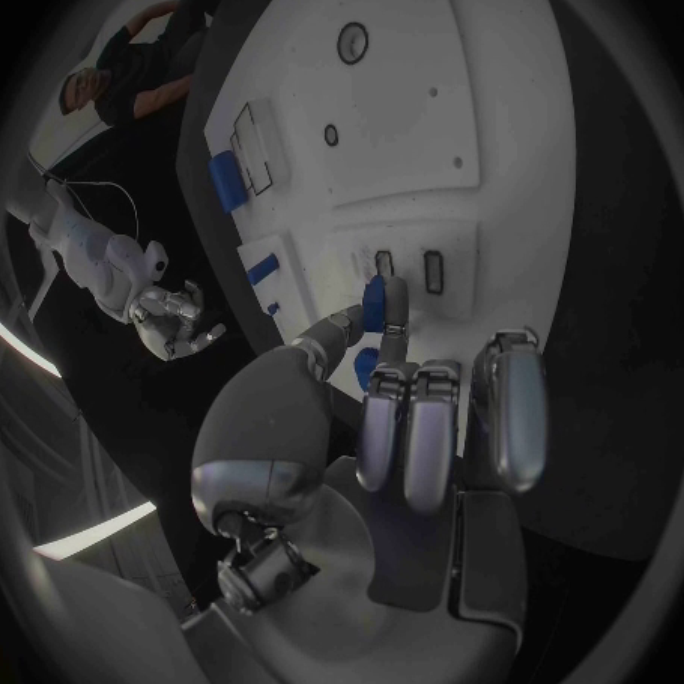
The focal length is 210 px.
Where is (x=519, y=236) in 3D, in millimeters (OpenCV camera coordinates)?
(91, -44, 76)

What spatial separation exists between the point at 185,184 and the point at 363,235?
0.585m

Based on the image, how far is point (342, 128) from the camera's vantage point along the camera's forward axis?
0.102 m

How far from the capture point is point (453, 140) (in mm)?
70

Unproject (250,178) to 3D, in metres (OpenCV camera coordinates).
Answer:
(-0.096, -0.136, 0.175)

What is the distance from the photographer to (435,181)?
87 mm

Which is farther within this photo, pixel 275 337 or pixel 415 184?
pixel 275 337

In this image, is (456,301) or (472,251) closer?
(472,251)

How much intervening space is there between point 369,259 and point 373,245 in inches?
0.42

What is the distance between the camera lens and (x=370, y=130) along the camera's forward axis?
9.3 cm

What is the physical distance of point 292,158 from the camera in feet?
0.492

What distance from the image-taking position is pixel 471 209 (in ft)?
0.289

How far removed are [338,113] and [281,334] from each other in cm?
31.9

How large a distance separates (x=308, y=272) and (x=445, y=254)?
5.96 inches

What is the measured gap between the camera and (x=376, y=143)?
0.095 metres

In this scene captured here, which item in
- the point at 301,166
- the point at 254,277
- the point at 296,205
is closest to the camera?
the point at 301,166

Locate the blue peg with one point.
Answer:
(381,302)

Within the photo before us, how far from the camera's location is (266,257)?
223 mm
